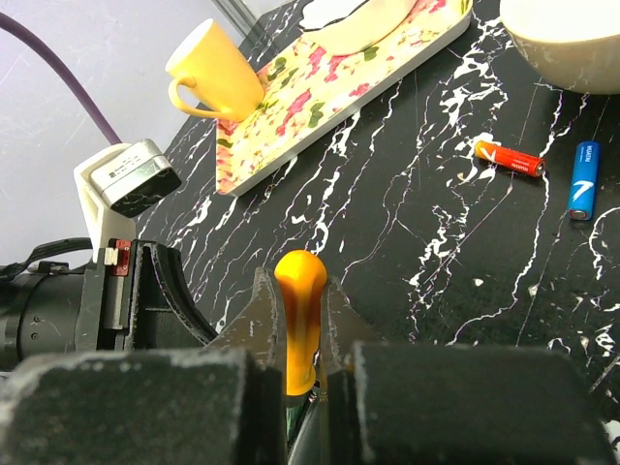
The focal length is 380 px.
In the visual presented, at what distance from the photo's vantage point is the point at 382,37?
383mm

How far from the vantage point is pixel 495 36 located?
29.6cm

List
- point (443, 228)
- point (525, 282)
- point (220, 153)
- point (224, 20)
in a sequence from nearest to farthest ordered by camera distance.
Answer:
point (525, 282) → point (443, 228) → point (220, 153) → point (224, 20)

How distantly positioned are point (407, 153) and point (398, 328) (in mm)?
137

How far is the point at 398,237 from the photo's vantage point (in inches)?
9.90

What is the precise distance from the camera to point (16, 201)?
53.7 centimetres

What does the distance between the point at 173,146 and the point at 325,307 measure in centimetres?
58.0

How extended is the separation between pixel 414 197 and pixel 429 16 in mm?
211

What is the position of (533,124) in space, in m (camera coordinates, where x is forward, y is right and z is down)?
(0.234, 0.137, -0.070)

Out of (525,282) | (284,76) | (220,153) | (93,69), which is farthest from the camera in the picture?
(93,69)

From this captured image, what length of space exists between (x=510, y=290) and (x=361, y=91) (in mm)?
243

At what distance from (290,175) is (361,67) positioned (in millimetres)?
135

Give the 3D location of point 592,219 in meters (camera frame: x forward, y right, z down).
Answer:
(0.186, 0.138, -0.009)

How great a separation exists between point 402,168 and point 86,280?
8.53 inches

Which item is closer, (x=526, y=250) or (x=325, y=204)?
(x=526, y=250)

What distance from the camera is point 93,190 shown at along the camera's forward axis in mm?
205

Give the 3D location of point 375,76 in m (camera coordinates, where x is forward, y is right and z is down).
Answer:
(0.361, 0.059, -0.153)

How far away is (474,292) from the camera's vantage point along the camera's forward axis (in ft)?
0.664

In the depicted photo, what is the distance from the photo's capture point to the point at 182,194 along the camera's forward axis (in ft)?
1.627

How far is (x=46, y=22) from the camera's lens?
1.741ft

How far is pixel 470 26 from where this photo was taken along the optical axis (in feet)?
1.055

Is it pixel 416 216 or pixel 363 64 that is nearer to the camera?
pixel 416 216

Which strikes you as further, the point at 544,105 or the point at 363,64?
the point at 363,64
